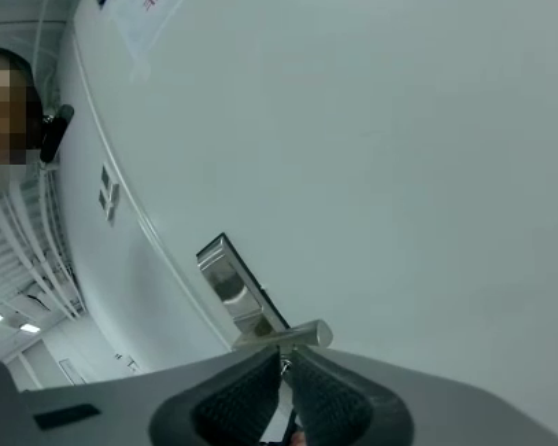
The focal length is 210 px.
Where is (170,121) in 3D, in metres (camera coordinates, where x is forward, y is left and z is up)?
(0.272, 0.157, 0.151)

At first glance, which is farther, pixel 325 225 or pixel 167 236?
pixel 167 236

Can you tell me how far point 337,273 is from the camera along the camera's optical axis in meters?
0.202

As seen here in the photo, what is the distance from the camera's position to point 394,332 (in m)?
0.185

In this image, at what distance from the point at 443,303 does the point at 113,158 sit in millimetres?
653

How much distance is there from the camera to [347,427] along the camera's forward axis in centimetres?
5.2

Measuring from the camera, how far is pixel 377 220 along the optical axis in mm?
170

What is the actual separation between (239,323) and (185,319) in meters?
0.263

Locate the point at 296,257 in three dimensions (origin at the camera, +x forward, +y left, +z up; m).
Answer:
(0.222, -0.019, -0.037)

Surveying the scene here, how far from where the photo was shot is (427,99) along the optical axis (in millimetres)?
127

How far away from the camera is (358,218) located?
0.179 metres

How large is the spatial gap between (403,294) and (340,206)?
0.104 meters

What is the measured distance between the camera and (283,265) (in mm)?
235

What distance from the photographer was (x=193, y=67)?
22.7cm

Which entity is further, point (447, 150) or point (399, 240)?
point (399, 240)

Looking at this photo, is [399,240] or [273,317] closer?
[399,240]

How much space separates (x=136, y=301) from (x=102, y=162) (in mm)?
516
